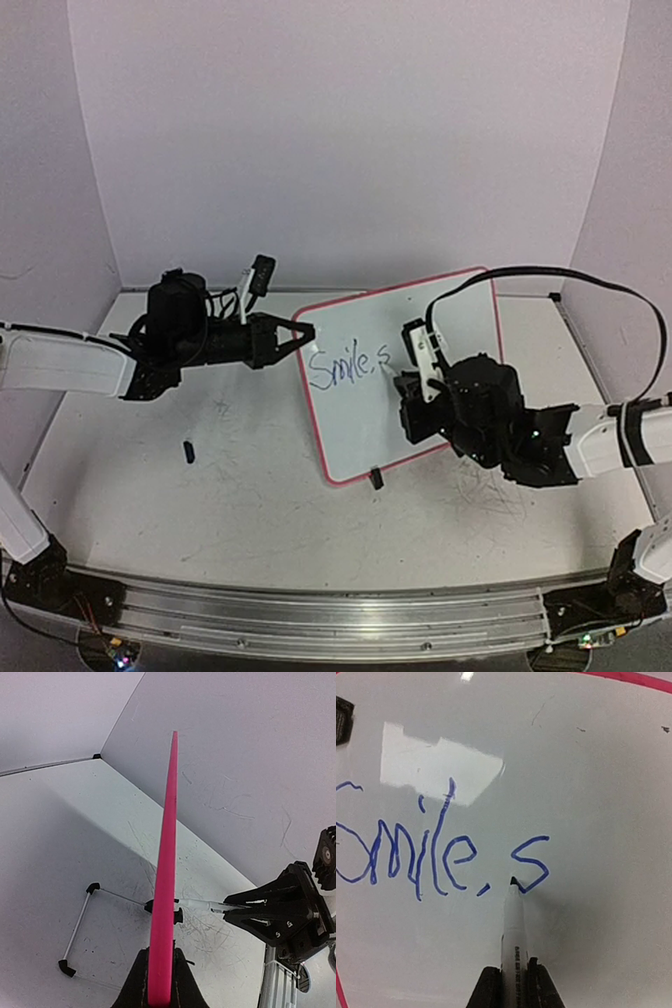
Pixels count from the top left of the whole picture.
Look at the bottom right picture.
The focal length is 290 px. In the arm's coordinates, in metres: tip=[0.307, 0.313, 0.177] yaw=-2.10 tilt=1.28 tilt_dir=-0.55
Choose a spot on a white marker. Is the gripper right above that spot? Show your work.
White marker: pixel (514, 933)
Going straight down, the gripper lands at: (518, 978)
Gap right in the image ≈ -0.001 m
Gap up in the image ≈ 0.019 m
Image right, in the arm's axes = (cos(yaw), sin(yaw)) = (cos(-2.10), sin(-2.10)) = (-0.505, -0.863)
Image up, in the arm's axes = (-sin(yaw), cos(yaw)) = (0.863, -0.505)
Move = gap right × image right + gap up × image up = -0.001 × (-0.505, -0.863) + 0.019 × (0.863, -0.505) = (0.017, -0.009) m
Target = tip + move = (0.307, 0.313) + (0.017, -0.009) = (0.324, 0.304) m
Length of the move = √(0.017² + (-0.009)²) = 0.019 m
Lined up (within 0.02 m)? 0.019 < 0.02, so yes
